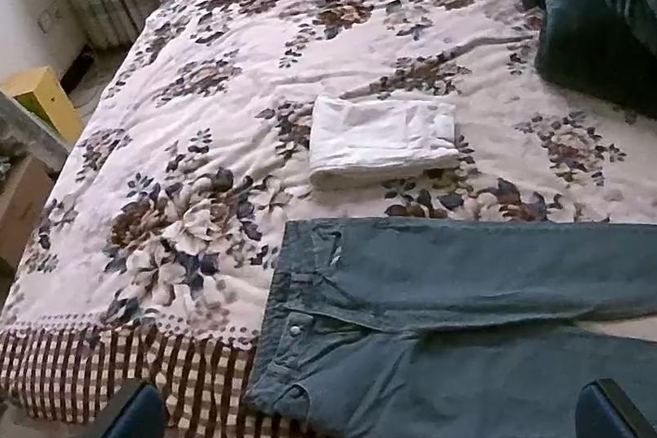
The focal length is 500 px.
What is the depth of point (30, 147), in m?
1.60
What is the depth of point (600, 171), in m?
0.92
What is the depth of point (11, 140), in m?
1.52
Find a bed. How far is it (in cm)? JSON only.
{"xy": [204, 138], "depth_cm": 103.8}
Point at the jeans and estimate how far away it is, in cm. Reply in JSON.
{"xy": [480, 326], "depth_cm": 74.3}
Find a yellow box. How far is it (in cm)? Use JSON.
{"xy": [45, 98], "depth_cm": 167.9}
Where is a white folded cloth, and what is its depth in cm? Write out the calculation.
Position in the image: (382, 138)
Edge pixels: (309, 141), (456, 141)
Size in pixels = 456 - 309 = 147 px
Real size: about 28.4 cm
Depth = focal length * real size / size in pixels = 500 * 28.4 / 147 = 96.6 cm
